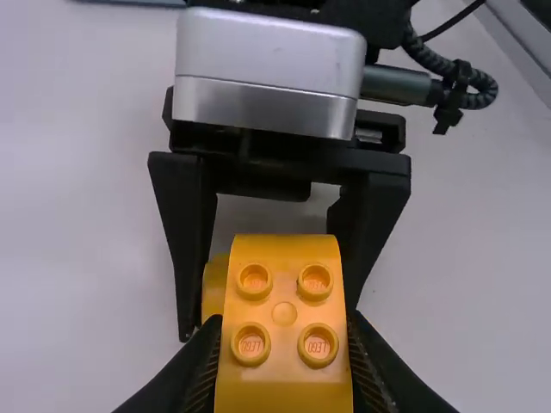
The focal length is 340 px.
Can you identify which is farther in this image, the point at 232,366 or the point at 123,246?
the point at 123,246

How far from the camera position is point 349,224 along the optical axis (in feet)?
0.473

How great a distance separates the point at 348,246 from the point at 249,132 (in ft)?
0.201

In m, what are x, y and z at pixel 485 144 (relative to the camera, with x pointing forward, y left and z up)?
(0.267, -0.162, 0.052)

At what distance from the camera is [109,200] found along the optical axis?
8.03 inches

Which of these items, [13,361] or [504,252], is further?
[504,252]

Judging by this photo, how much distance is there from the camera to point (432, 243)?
0.669 ft

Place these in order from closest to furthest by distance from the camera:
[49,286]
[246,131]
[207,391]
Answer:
1. [207,391]
2. [246,131]
3. [49,286]

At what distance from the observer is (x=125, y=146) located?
23.3 centimetres

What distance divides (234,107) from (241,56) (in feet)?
0.037

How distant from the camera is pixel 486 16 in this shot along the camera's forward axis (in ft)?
1.322

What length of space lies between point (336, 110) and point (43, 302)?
6.75 inches

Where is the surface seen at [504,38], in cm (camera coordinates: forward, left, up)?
(37.2, -24.7, 19.2)

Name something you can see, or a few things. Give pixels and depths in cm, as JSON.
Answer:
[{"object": "yellow block", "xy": [284, 379], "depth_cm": 7.8}]

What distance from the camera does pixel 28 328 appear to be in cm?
15.7

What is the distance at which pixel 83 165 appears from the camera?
0.219 metres

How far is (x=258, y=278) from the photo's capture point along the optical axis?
0.303 feet

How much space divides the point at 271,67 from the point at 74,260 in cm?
16.3
